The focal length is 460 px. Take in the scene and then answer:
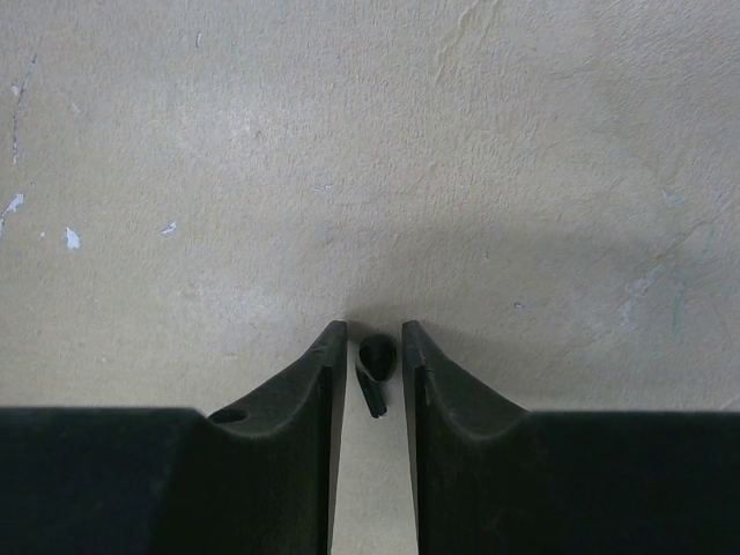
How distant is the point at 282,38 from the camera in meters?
0.128

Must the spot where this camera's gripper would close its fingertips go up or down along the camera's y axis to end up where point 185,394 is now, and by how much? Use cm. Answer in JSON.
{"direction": "down", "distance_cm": 2.7}

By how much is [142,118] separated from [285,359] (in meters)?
0.091

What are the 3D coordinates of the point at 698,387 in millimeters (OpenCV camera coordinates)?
(106, 34, 147)

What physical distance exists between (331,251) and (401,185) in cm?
3.1

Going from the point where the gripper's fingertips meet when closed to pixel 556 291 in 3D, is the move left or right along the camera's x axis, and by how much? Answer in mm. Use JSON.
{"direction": "right", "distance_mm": 58}

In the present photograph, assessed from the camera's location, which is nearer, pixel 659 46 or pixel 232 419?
pixel 232 419

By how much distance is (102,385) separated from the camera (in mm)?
175

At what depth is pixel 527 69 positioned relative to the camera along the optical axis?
124 mm

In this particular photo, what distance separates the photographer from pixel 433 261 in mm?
144

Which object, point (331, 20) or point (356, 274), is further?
point (356, 274)

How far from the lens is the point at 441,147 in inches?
5.23

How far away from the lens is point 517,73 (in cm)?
12.4

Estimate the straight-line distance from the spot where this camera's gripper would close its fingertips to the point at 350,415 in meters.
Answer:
0.037

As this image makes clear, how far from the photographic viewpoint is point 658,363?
0.146m

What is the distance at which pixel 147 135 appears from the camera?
0.464 ft

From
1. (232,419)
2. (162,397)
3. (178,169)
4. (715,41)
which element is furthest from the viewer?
(162,397)

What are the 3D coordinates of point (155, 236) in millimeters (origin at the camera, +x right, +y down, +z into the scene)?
(-75, -16, 152)

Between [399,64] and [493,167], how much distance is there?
0.130 ft

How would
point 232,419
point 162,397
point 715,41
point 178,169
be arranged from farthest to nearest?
point 162,397 > point 178,169 > point 715,41 > point 232,419

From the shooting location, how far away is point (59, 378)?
0.176m

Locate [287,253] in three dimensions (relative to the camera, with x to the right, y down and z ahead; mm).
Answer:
(-30, -10, 149)

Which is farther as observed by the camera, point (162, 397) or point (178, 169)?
point (162, 397)

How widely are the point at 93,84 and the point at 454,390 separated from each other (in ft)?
0.461

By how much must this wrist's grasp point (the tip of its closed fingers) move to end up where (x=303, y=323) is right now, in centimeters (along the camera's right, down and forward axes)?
(-2.4, -0.2, 0.7)

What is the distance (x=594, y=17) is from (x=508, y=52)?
0.076ft

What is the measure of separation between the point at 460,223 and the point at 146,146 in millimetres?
102
